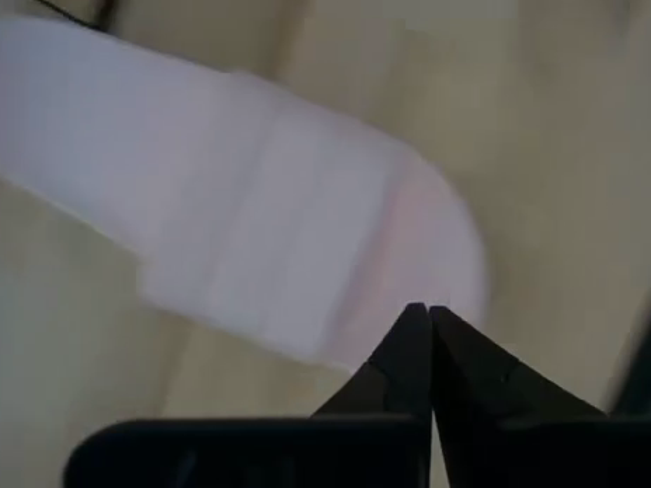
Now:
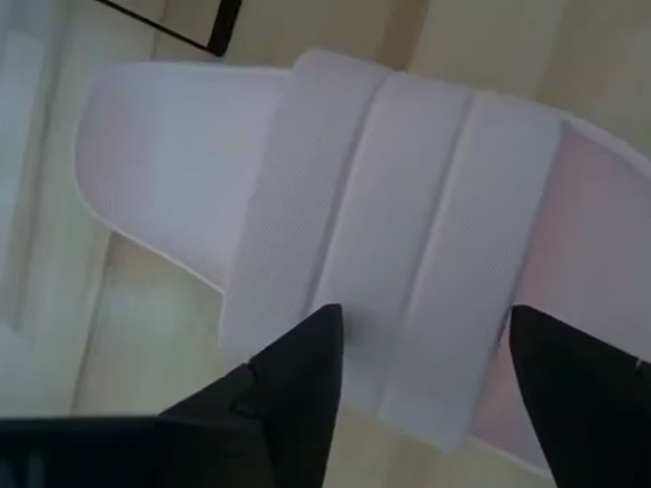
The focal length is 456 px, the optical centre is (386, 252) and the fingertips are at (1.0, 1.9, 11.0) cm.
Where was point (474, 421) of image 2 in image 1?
[323, 341]
